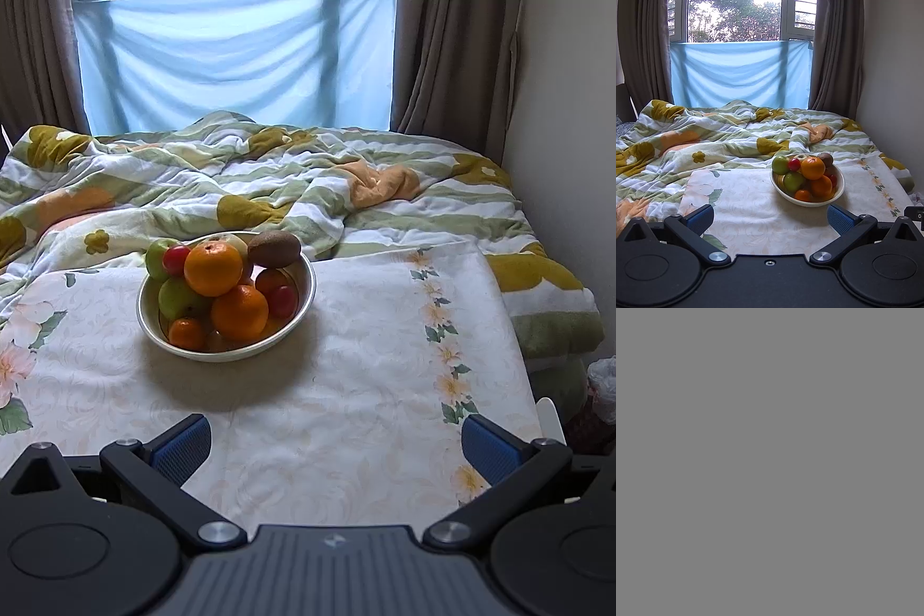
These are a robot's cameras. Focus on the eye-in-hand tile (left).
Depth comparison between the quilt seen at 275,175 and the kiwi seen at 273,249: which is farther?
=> the quilt
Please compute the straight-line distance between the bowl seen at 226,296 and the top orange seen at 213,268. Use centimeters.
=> 3cm
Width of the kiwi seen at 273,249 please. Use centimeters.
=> 4cm
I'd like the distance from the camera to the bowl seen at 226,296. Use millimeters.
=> 358mm
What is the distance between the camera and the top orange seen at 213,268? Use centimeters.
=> 34cm
